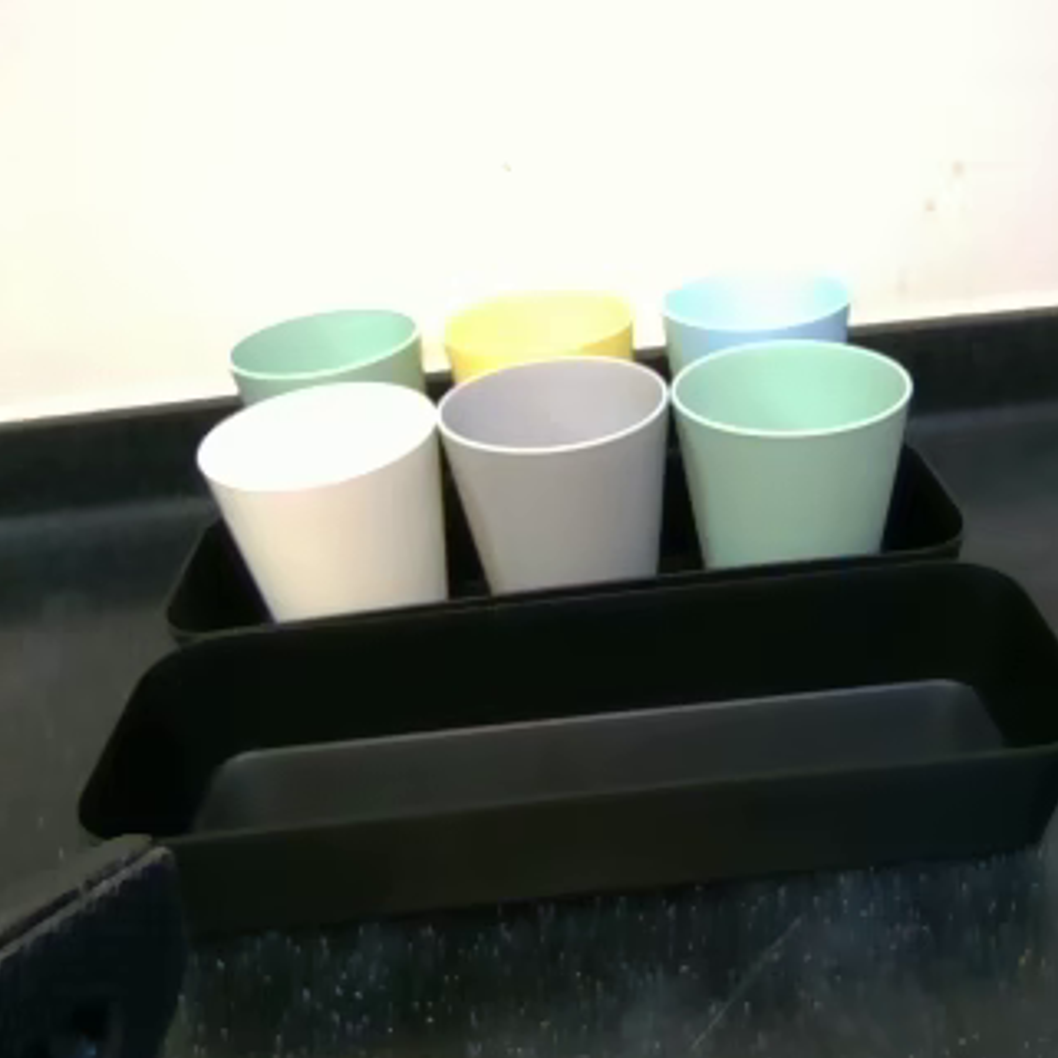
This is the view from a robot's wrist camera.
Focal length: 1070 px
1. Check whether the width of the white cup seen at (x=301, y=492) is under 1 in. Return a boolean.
false
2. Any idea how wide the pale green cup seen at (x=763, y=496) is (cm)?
6.6
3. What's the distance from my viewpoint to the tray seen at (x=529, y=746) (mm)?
337
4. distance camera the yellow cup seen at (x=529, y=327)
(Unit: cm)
43.8
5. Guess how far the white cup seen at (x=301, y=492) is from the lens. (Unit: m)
0.313
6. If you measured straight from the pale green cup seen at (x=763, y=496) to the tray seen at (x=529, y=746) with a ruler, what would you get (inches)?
4.2
